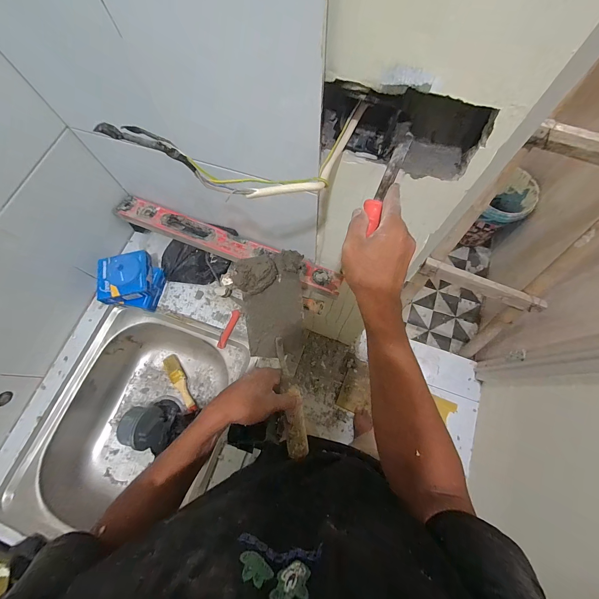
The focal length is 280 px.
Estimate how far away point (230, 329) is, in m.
0.650
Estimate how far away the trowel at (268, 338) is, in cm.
45.2
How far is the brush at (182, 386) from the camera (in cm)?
74.1
